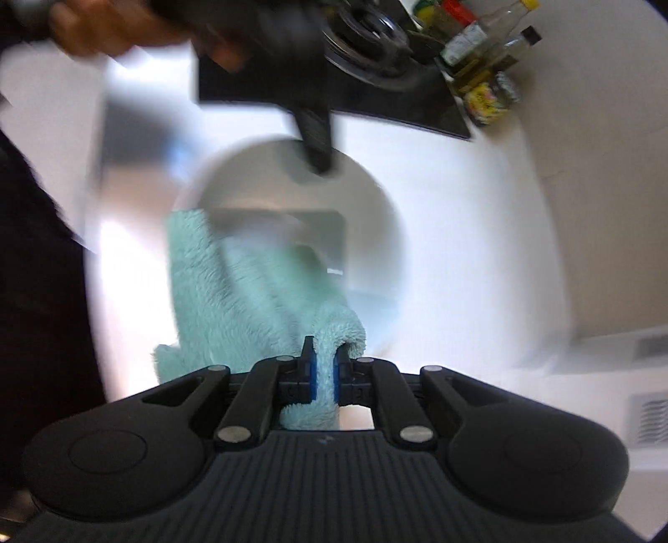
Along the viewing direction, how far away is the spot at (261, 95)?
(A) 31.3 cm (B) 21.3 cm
(A) 31.3 cm
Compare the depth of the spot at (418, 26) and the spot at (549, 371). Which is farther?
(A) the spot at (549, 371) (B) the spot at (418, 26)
(B) the spot at (418, 26)
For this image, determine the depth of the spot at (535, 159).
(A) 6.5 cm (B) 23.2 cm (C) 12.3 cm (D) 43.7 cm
(D) 43.7 cm
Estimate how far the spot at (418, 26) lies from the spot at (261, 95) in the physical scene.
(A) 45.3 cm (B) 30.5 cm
(A) 45.3 cm
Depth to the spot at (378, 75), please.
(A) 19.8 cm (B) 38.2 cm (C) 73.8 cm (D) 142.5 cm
(B) 38.2 cm
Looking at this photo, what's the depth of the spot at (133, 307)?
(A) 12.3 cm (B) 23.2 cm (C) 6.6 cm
(B) 23.2 cm
